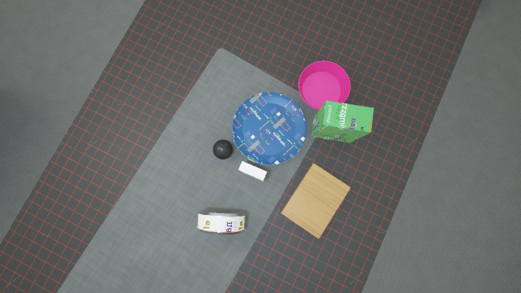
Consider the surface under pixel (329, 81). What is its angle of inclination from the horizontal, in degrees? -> 0°.
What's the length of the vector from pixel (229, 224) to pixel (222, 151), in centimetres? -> 13.8 cm.
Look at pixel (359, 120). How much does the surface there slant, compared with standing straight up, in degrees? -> 90°.
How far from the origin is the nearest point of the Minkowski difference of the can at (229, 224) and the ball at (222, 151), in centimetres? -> 9.8 cm.
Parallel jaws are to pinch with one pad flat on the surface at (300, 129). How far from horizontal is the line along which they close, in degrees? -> 68°.
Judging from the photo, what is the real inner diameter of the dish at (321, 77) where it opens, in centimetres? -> 10.2 cm.
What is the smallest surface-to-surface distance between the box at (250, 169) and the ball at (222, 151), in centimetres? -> 3.1 cm.
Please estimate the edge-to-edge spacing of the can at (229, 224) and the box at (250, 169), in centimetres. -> 6.8 cm.
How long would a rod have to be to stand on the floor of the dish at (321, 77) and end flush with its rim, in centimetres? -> 2.7 cm.
